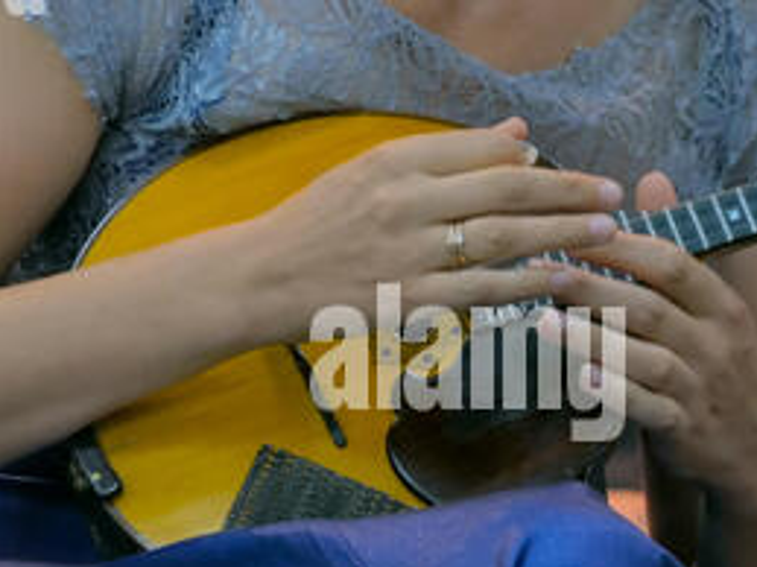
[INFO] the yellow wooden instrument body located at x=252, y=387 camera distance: 113.1 cm
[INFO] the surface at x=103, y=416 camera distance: 108.9 cm
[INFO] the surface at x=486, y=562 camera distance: 90.8 cm
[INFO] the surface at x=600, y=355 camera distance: 110.3 cm
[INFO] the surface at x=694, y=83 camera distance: 129.1 cm
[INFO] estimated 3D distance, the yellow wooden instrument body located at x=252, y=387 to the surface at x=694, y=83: 31.9 cm
